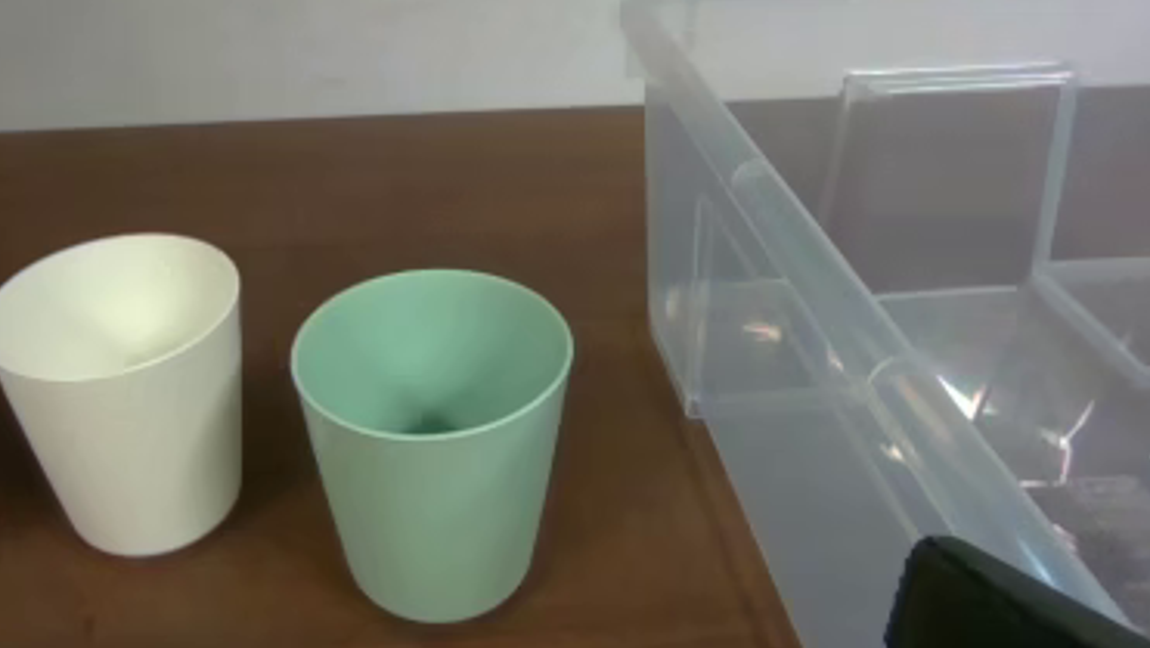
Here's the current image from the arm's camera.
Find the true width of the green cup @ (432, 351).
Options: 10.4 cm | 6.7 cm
6.7 cm
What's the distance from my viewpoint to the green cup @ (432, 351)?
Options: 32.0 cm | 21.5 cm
32.0 cm
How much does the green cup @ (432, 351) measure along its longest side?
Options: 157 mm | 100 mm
100 mm
